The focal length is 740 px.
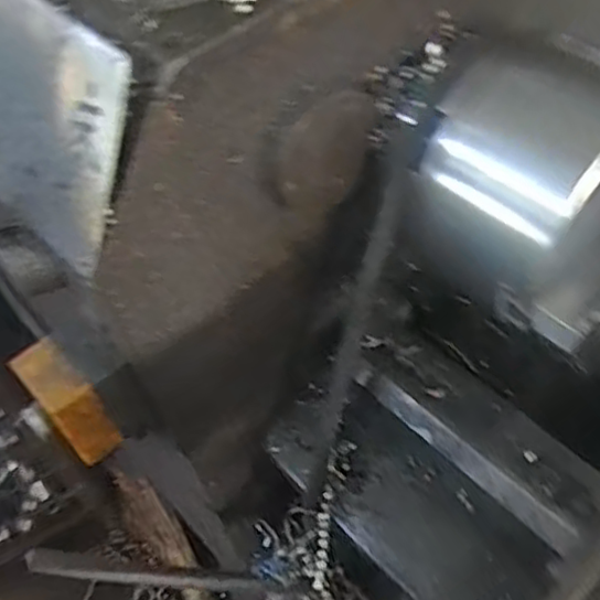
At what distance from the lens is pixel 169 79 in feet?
1.39

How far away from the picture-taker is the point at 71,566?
2.080 ft

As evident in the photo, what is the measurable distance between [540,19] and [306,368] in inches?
14.83

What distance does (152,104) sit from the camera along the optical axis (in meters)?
0.43

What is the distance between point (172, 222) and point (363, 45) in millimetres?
181

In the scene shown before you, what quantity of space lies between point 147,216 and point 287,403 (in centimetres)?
29.0

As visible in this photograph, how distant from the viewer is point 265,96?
0.48 metres

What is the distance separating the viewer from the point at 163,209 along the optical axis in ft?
1.55

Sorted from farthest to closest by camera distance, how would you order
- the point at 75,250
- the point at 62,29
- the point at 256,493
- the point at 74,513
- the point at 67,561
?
the point at 74,513 → the point at 256,493 → the point at 67,561 → the point at 75,250 → the point at 62,29

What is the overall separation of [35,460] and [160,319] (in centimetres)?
78.2

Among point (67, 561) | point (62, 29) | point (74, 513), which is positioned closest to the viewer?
point (62, 29)

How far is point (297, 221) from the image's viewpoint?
0.55 m

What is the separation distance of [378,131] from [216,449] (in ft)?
1.05

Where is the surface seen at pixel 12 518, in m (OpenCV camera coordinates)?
(-0.469, 0.358, 1.277)

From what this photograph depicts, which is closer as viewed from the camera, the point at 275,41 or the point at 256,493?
the point at 275,41

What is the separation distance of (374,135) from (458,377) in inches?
9.04

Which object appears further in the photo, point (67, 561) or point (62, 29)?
point (67, 561)

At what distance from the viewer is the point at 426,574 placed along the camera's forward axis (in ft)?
1.99

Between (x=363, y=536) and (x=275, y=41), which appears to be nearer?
(x=275, y=41)

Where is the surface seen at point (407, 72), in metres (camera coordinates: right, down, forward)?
(0.078, -0.164, 0.526)

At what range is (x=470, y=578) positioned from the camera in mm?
587

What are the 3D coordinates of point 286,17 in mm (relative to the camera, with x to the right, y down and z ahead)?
(-8, -174, 454)

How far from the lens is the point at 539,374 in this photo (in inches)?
28.27
